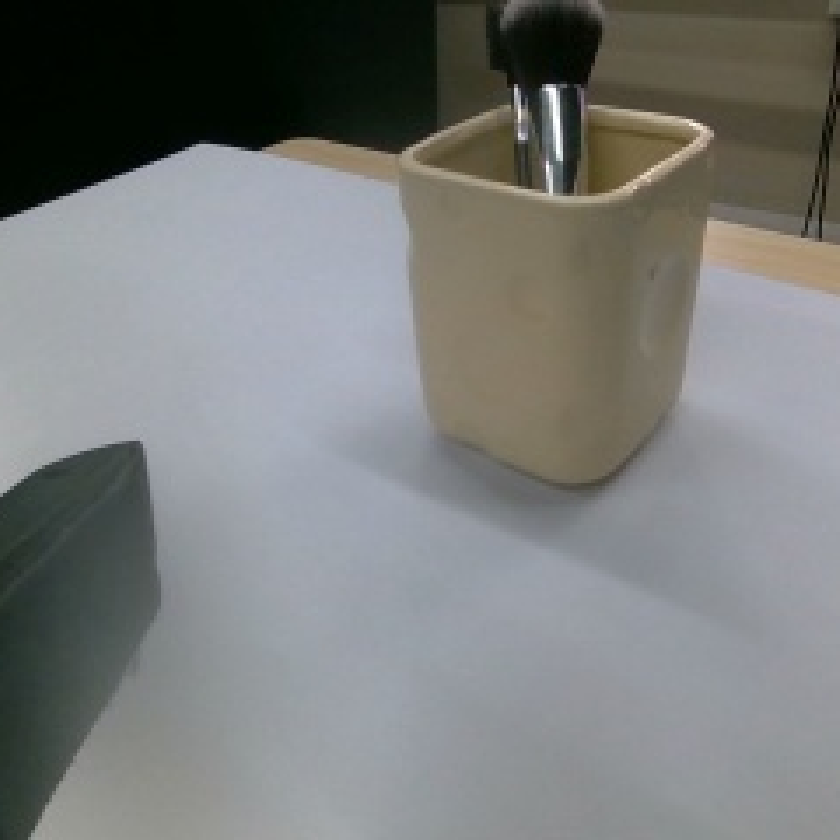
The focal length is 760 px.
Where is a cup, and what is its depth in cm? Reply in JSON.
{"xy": [551, 274], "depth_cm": 21.5}
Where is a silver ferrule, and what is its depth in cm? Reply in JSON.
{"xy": [554, 103], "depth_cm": 25.5}
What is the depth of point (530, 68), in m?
0.26
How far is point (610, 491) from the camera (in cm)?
26.8
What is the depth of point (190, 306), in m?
0.40
